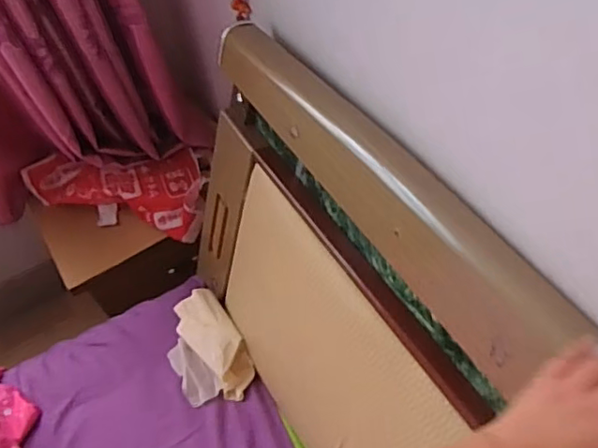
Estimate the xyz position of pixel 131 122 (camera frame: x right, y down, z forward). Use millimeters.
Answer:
(-343, -209, 1218)

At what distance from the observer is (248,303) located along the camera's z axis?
101.0 cm

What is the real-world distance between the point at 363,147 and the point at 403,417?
1.046ft

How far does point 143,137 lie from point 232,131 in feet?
1.407

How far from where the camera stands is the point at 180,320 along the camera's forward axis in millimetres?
1062

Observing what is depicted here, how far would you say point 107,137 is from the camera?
4.078 feet

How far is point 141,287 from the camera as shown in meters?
1.398

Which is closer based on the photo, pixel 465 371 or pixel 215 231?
pixel 465 371

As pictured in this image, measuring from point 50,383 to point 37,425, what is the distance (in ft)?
0.245

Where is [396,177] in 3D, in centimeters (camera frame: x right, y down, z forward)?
(10.5, -5.0, 63.6)

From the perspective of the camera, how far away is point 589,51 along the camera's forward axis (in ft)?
2.023

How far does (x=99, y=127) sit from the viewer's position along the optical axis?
1.220 meters

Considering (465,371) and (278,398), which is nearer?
(465,371)

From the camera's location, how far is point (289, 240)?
83.0 cm

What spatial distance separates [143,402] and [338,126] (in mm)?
610

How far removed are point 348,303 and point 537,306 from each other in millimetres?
273

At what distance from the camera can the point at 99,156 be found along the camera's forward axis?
123.7 centimetres

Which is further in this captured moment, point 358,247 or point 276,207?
point 276,207

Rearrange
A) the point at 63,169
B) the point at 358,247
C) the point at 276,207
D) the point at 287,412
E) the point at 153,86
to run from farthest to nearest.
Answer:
1. the point at 63,169
2. the point at 153,86
3. the point at 287,412
4. the point at 276,207
5. the point at 358,247

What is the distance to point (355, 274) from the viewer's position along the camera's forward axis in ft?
2.426

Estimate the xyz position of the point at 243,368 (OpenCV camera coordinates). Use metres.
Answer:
(-0.095, 0.248, 1.015)

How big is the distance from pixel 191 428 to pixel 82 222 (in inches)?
21.54

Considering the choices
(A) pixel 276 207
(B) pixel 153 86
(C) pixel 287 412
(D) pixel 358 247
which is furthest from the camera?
(B) pixel 153 86
